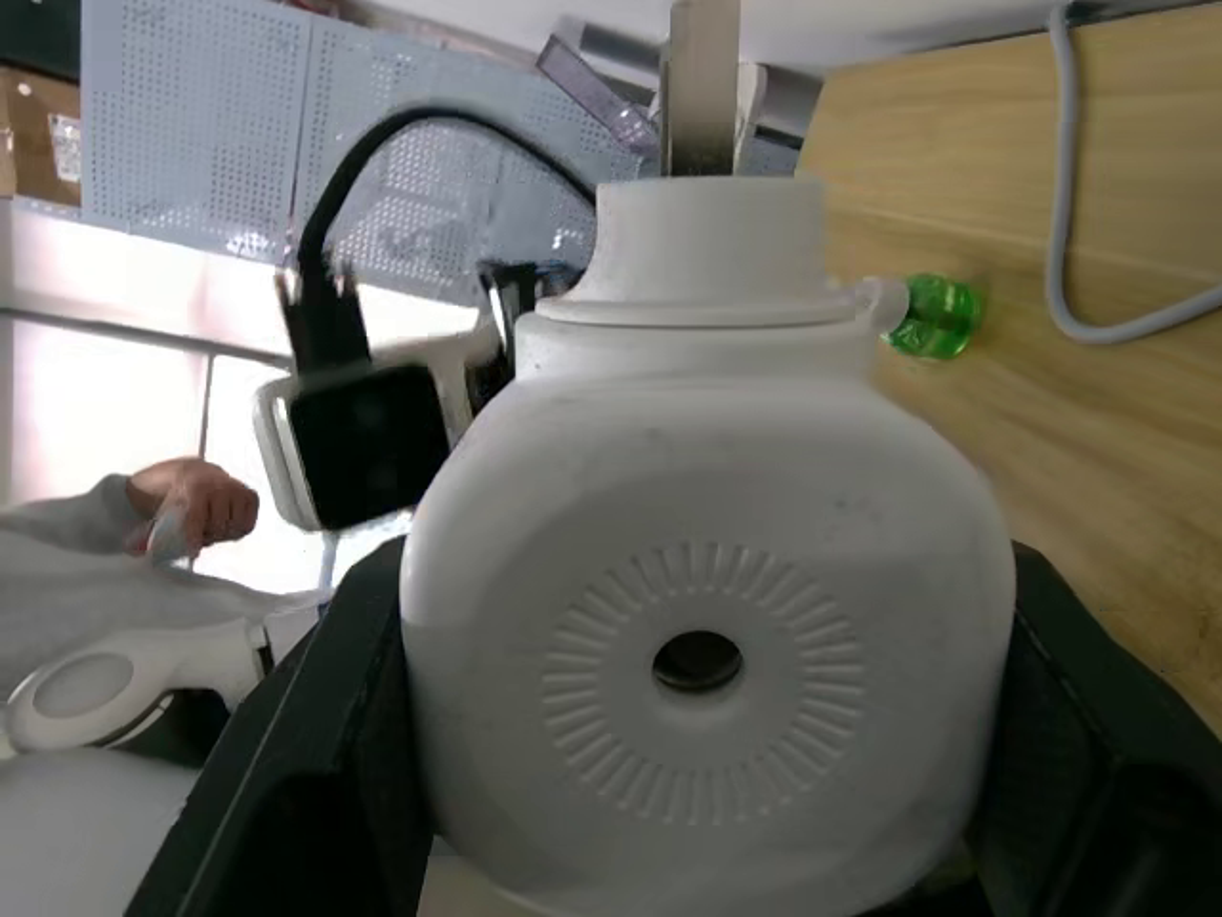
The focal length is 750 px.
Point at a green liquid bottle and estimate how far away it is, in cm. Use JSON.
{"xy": [940, 323], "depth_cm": 41.0}
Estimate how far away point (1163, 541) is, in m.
0.29
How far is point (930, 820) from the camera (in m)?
0.07
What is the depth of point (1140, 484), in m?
0.30
